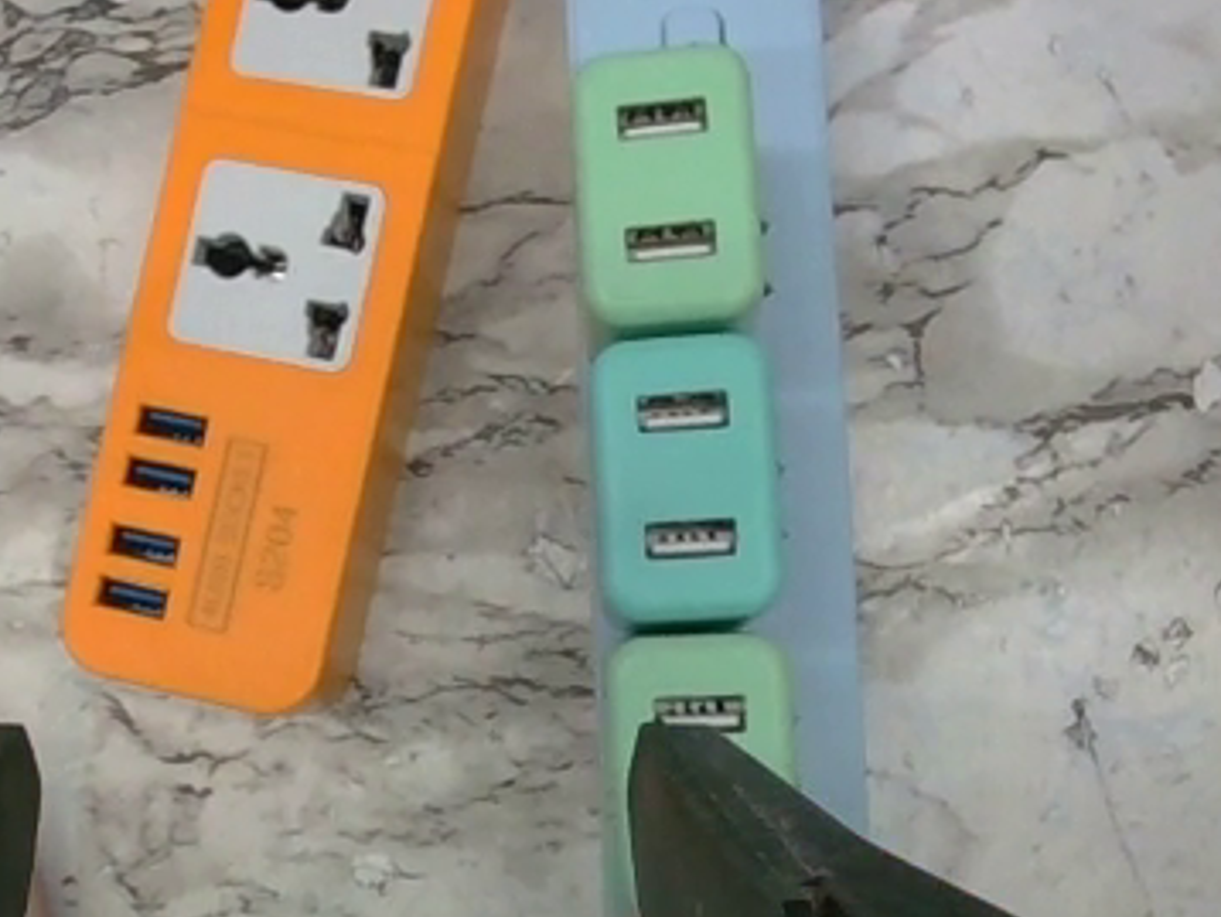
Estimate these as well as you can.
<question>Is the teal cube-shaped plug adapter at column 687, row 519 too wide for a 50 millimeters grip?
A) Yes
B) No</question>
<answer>B</answer>
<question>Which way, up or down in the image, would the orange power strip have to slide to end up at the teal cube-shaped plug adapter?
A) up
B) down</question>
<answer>B</answer>
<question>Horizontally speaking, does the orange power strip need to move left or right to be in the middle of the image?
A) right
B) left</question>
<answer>A</answer>
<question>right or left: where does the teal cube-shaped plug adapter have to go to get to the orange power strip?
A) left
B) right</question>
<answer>A</answer>
